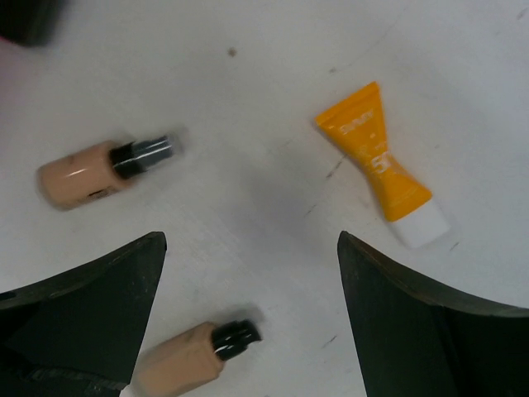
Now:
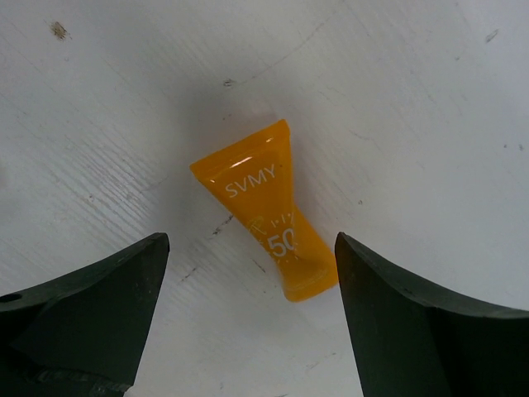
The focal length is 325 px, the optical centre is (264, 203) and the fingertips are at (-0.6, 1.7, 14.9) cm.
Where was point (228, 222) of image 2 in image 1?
[338, 167]
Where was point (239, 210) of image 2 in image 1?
[350, 143]
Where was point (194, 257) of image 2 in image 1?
[313, 196]
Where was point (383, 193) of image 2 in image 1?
[454, 138]
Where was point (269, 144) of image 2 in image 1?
[366, 97]
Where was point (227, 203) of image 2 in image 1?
[340, 143]
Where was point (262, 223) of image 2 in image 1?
[367, 149]
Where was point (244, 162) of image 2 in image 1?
[351, 110]
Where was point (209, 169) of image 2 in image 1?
[327, 117]
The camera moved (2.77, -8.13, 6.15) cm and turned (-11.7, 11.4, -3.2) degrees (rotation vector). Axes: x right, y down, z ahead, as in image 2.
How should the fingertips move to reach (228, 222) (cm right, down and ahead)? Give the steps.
In image 1: (338, 167)
Lens distortion: small
Without the rotation = (338, 167) rotated by (11.7, -11.4, 3.2) degrees = (277, 102)
Disparity in y = 102 - 222 = -120 px
Pixels from centre = 102 - 203 = -101 px
Depth = (focal length * move down - pixels from centre * move ahead) / disparity = (325 * (-8.13) - (-101) * 6.15) / (-120) = (-2642.25 - (-621.15)) / (-120) = -2021.1 / (-120) = 16.8 cm
Right of the camera = (x - centre x) * depth / focal length = (228 - 264) * 16.8 / 325 = -1.9 cm
Down from the camera = (y - centre y) * depth / focal length = (222 - 203) * 16.8 / 325 = 1.0 cm
From the fingertips = (right, down, depth) - fingertips = (-1.9, 1.0, 16.8) - (-0.6, 1.7, 14.9) = (-1.3, -0.7, 1.9) cm
Is that point where the fingertips would close? no
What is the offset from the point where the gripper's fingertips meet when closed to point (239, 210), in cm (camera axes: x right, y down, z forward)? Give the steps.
In image 1: (350, 143)
Lens distortion: small
Without the rotation = (350, 143) rotated by (11.7, -11.4, 3.2) degrees = (291, 77)
Disparity in y = 77 - 210 = -133 px
Pixels from centre = 77 - 203 = -126 px
Depth = (focal length * move down - pixels from centre * move ahead) / disparity = (325 * (-8.13) - (-126) * 6.15) / (-133) = (-2642.25 - (-774.9)) / (-133) = -1867.35 / (-133) = 14.0 cm
Right of the camera = (x - centre x) * depth / focal length = (239 - 264) * 14.0 / 325 = -1.1 cm
Down from the camera = (y - centre y) * depth / focal length = (210 - 203) * 14.0 / 325 = 0.3 cm
From the fingertips = (right, down, depth) - fingertips = (-1.1, 0.3, 14.0) - (-0.6, 1.7, 14.9) = (-0.5, -1.4, -0.9) cm
Is that point where the fingertips would close? maybe
